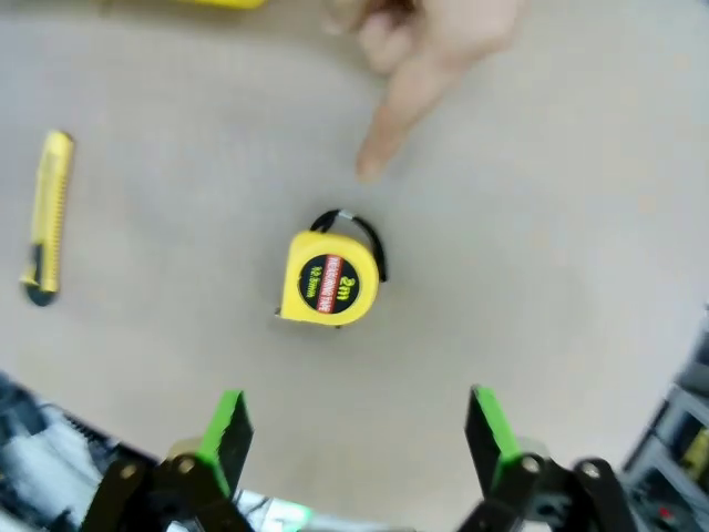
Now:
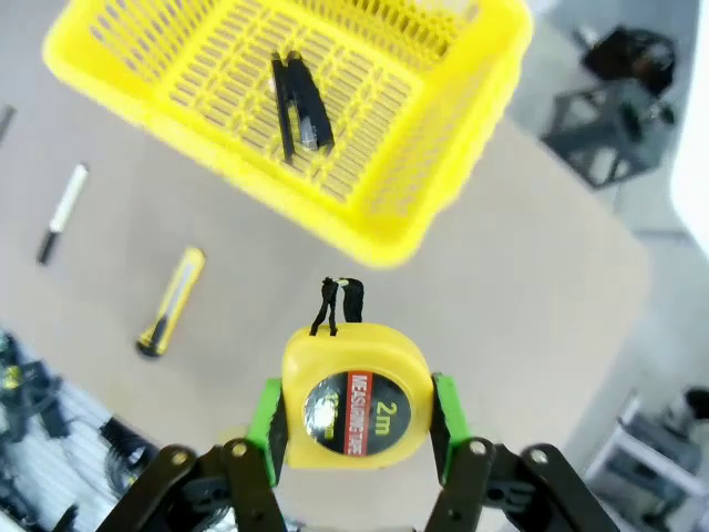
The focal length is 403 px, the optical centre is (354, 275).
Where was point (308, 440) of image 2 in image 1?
moved
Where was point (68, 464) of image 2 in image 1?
[57, 457]
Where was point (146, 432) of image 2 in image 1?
[73, 410]
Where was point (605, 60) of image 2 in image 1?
out of view
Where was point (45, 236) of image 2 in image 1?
out of view
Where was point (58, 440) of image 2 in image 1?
[40, 433]
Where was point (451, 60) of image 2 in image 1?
out of view
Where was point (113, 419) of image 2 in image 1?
hidden
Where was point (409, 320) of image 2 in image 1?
[406, 154]
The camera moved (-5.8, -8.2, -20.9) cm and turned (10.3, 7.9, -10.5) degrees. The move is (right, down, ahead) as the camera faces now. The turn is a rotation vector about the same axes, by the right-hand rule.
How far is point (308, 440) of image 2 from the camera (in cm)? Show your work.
Same point in image 1: it moved, so can't triangulate
Depth ≈ 12.9 cm
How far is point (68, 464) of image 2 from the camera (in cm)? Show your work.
Same point in image 1: (57, 457)
Lens distortion: too large to triangulate
Depth ≈ 57.5 cm
